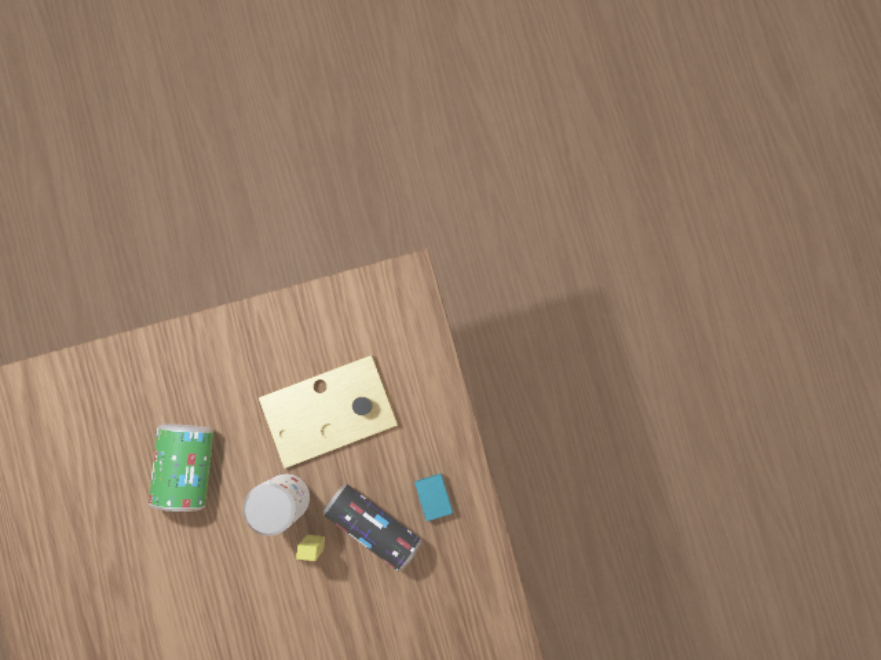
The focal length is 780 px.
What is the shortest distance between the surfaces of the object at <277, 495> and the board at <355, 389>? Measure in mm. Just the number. 8
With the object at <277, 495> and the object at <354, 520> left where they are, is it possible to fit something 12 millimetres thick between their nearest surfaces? yes
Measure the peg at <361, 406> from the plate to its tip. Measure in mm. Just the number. 24
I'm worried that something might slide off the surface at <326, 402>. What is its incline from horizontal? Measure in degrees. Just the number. 0
